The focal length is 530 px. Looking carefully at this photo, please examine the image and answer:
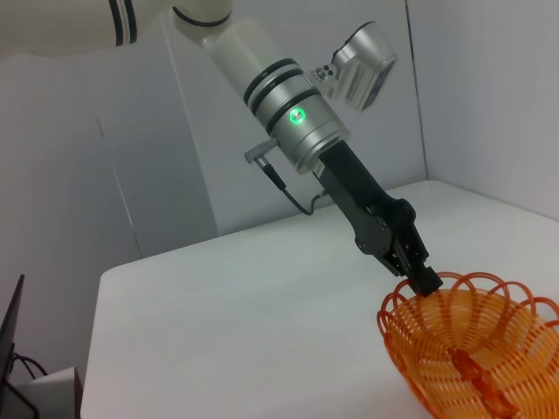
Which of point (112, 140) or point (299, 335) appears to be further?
point (112, 140)

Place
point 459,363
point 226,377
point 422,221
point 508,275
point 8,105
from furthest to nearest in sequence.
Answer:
point 8,105, point 422,221, point 508,275, point 226,377, point 459,363

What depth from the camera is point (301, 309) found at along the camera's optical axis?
595 millimetres

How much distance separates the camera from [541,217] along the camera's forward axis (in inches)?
27.65

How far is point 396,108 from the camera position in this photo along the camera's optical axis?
3.017 ft

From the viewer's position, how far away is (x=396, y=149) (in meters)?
0.94

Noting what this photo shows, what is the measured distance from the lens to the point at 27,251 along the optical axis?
119.1 cm

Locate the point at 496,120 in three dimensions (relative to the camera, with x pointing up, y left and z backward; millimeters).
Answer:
(125, -291, -735)

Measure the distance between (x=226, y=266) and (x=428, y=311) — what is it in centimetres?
37.8

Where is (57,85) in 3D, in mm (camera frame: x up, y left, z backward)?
(261, 472, -1106)

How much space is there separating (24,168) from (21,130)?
8.2 cm

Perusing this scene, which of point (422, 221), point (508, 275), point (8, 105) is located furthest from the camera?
point (8, 105)

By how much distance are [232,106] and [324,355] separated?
490 millimetres

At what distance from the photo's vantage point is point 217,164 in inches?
34.82

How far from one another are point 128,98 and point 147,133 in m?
0.08

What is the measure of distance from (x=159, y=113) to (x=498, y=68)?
0.71 m

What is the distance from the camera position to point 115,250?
4.065 ft

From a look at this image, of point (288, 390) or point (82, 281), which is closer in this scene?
point (288, 390)

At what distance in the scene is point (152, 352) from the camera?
22.52 inches

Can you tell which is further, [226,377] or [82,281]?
[82,281]

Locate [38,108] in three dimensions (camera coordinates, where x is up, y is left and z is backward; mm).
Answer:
(214, 512, -1112)

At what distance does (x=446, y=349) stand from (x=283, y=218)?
52.4 centimetres

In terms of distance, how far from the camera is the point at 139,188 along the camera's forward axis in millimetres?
1200
